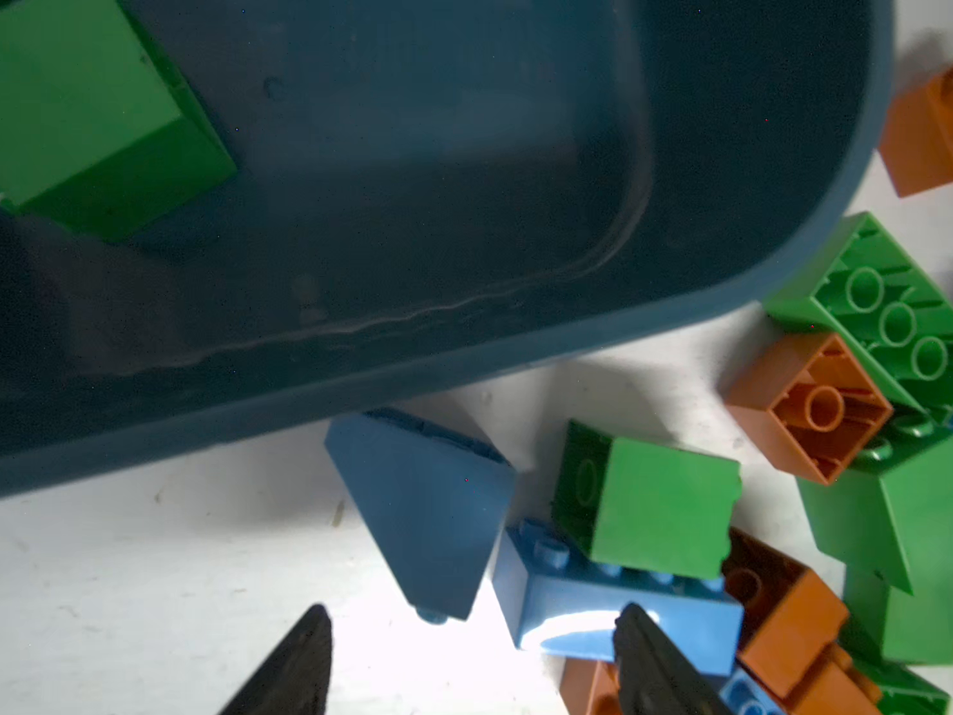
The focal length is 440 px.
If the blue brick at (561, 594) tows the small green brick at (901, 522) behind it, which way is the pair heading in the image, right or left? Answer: left
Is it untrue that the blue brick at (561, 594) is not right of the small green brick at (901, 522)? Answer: no
